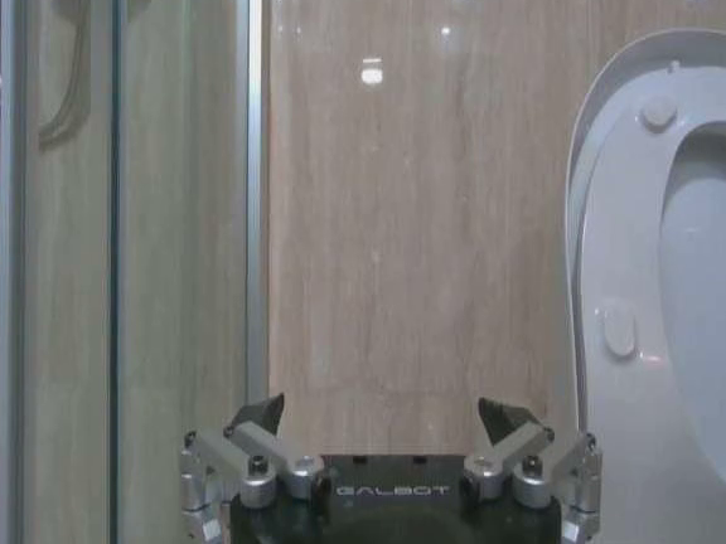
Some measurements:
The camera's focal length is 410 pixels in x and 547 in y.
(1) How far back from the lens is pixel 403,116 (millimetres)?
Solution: about 727 mm
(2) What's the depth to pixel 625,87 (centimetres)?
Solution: about 45 cm
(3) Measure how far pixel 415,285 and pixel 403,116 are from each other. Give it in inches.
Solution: about 9 in
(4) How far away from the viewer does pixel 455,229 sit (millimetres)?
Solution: about 714 mm
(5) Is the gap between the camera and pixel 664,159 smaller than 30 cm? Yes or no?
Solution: no
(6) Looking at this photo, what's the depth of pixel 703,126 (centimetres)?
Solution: about 43 cm
